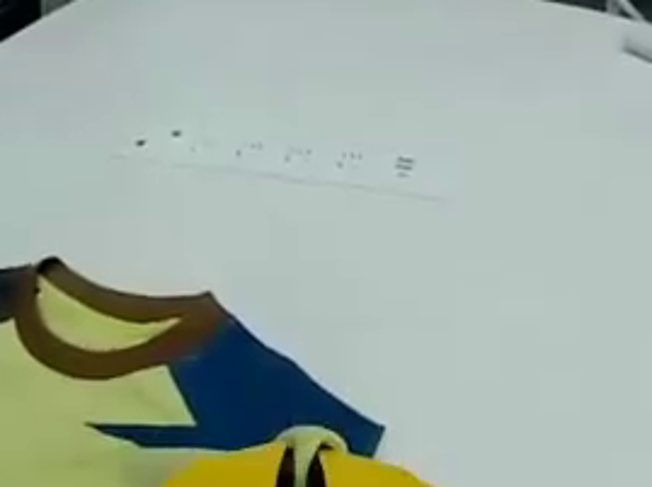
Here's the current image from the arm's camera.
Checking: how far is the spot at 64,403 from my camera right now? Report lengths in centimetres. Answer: Estimated at 23.5 cm.
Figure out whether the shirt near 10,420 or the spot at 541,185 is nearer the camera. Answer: The shirt near 10,420 is nearer the lens.
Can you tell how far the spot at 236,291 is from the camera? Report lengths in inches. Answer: 11.8 in, roughly.
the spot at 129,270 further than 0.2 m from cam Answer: Yes.
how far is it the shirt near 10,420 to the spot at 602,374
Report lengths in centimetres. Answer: Approximately 31.9 cm.
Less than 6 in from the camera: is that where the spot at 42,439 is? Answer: No.
